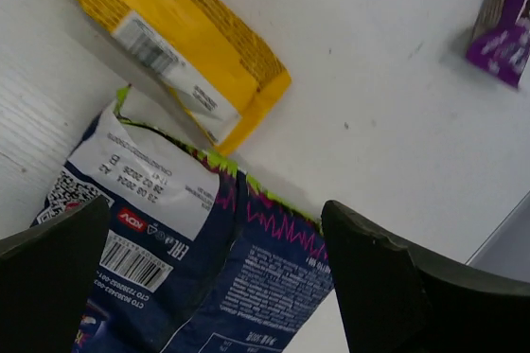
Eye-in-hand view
[request] What lateral correction lines the TCP up with the yellow pack at <222, 72> in centimeters?
[reply] right by 0.2
[request] With 10 cm more along my pointing direction, would I still be short of the yellow pack at <222, 72>? Return a boolean.
[reply] false
